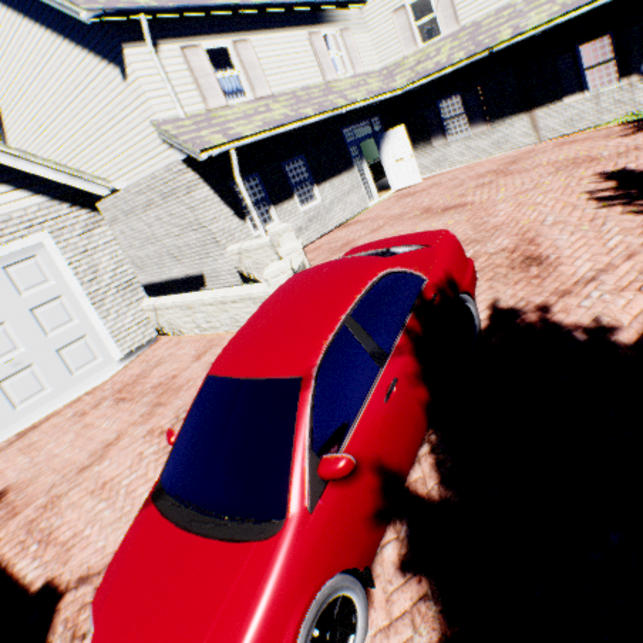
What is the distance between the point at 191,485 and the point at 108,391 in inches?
258

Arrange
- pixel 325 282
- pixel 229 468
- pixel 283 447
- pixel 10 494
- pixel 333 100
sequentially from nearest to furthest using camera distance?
pixel 283 447
pixel 229 468
pixel 325 282
pixel 10 494
pixel 333 100

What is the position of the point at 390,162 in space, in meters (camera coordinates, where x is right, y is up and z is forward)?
(2.68, 6.14, 16.88)

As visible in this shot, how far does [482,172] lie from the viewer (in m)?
13.7

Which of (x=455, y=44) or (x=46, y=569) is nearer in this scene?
(x=46, y=569)

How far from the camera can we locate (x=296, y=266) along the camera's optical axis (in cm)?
789

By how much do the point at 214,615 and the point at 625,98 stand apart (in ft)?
53.0

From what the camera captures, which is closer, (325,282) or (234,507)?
(234,507)

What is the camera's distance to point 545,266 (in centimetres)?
563

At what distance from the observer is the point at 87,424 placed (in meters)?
8.58

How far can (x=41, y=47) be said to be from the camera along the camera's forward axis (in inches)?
496

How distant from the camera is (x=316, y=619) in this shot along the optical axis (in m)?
3.04

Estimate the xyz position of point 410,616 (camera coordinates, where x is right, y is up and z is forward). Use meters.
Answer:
(0.63, -2.01, 3.30)

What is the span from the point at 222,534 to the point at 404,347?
196 centimetres

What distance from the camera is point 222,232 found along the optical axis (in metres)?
12.1

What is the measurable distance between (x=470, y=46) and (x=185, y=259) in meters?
11.3

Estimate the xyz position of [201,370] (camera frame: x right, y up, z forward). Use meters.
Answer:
(-1.99, -0.79, 8.01)

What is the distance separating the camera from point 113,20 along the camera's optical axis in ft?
33.2

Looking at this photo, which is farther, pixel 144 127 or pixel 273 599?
pixel 144 127

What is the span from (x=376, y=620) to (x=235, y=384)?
200 cm

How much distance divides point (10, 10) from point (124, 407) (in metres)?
12.1

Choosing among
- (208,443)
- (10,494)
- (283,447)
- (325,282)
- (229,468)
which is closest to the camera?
(283,447)

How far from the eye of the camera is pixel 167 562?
345cm
